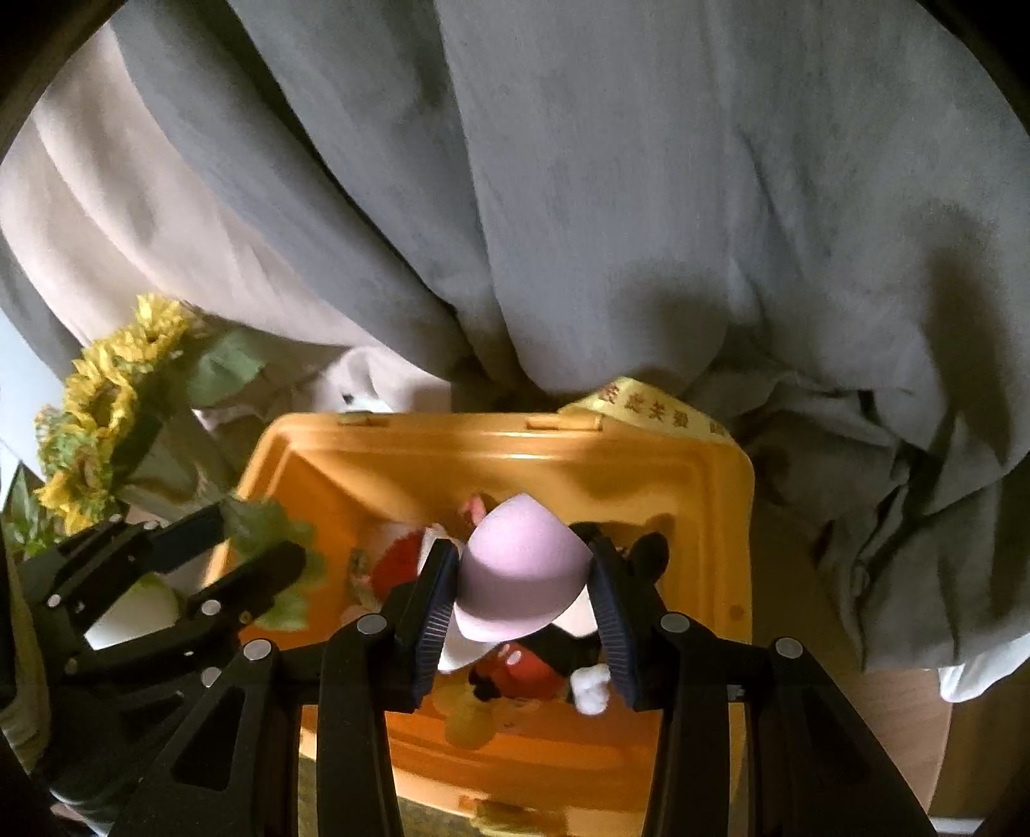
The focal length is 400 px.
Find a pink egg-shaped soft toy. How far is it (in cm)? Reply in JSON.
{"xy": [516, 565], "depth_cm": 9.9}
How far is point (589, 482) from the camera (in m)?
0.215
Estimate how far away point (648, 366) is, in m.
0.225
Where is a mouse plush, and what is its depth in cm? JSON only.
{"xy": [516, 669], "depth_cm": 18.1}
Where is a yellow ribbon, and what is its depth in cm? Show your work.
Position in the image: (651, 408)
Edges: (646, 429), (655, 387)
Apparent size = sqrt((655 - 646)^2 + (429 - 387)^2) = 43 px
Actual size: about 1.9 cm
Depth = focal length * actual size / apparent size = 400 * 1.9 / 43 = 17.7 cm
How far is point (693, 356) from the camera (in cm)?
22.0
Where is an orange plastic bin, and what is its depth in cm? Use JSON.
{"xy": [516, 445], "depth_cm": 20.3}
